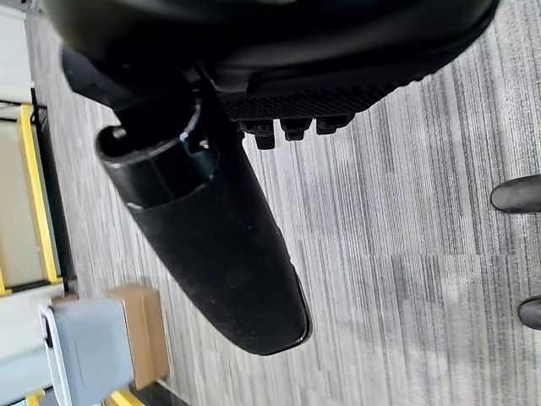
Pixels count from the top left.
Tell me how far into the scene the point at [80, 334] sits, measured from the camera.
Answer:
About 122.6 centimetres.
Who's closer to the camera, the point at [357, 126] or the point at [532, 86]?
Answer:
The point at [532, 86].
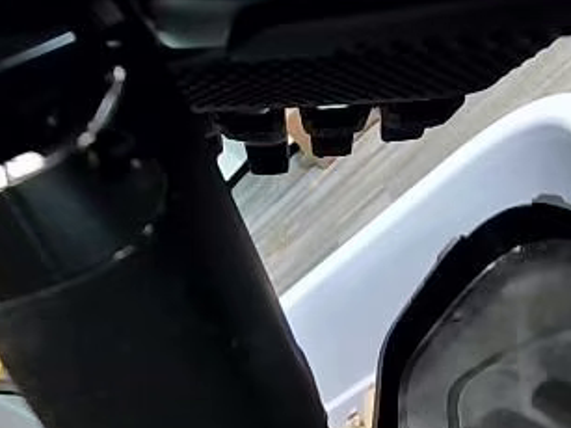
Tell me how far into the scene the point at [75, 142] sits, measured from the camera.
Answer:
About 5.5 centimetres.
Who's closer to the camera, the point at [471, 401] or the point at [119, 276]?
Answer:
The point at [119, 276].
